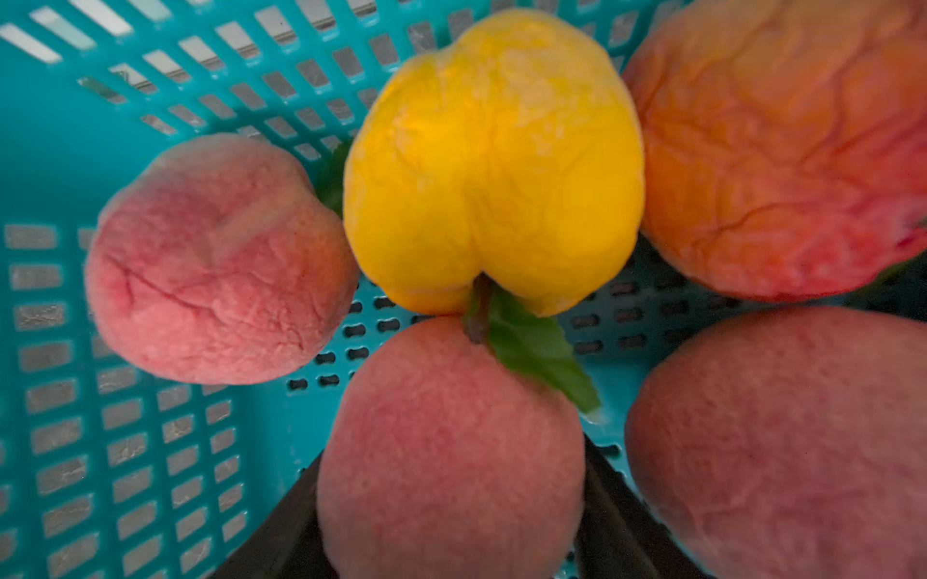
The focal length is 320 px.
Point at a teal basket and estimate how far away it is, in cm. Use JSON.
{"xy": [126, 450], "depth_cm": 10.5}
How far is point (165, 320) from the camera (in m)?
0.078
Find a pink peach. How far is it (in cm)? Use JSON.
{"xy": [447, 400], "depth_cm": 6.9}
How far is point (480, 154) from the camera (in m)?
0.062
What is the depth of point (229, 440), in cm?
13.1
